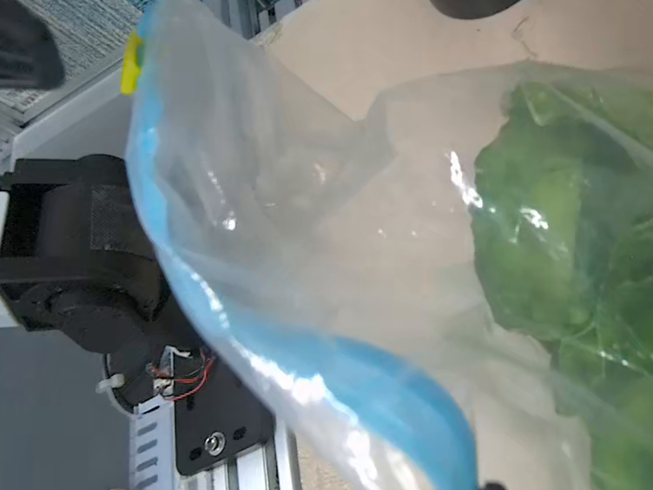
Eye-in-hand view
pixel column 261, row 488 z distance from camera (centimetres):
39
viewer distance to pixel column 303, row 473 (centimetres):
38
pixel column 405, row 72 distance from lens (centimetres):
43
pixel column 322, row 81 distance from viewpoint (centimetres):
48
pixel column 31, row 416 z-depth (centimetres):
53
